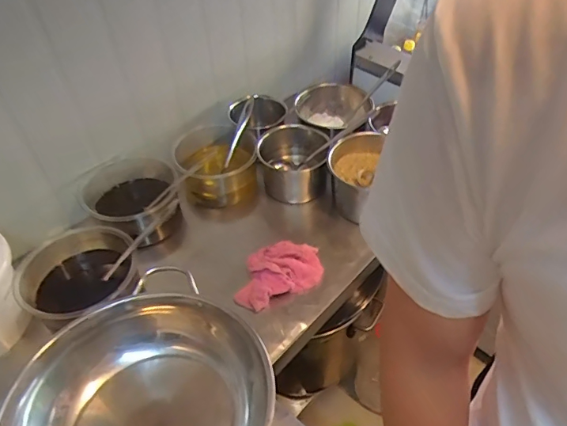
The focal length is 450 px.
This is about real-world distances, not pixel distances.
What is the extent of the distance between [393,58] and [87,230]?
97.7 centimetres

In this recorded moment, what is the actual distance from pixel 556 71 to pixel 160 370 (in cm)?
66.7

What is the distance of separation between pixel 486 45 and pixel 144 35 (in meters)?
0.606

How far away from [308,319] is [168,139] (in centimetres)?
53.4

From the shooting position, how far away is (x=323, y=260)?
82.3cm

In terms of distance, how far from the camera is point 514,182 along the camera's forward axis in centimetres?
21.0

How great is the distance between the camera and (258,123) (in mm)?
1044

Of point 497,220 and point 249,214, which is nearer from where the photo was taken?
point 497,220

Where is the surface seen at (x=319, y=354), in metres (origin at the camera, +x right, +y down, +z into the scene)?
(0.102, 0.402, 1.266)

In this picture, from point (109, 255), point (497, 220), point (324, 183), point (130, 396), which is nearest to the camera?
point (497, 220)

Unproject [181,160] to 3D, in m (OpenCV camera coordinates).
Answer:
(-0.231, -0.120, 1.036)

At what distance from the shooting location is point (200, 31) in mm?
835

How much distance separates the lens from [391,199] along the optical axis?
32.8cm

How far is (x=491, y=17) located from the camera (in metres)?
0.204

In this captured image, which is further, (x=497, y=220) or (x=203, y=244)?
(x=203, y=244)

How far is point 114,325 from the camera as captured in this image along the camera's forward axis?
0.663 metres

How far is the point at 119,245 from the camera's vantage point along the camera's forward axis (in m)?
0.848

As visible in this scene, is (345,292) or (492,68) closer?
(492,68)

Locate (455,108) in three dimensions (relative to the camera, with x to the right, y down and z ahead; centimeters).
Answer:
(8.8, -5.3, 22.3)

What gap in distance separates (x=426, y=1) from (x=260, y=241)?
1.103 metres

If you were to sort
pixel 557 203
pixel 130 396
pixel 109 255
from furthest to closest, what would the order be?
pixel 109 255 > pixel 130 396 > pixel 557 203

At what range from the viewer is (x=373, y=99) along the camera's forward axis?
1.010 meters

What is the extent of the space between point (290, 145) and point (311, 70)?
14.96 inches
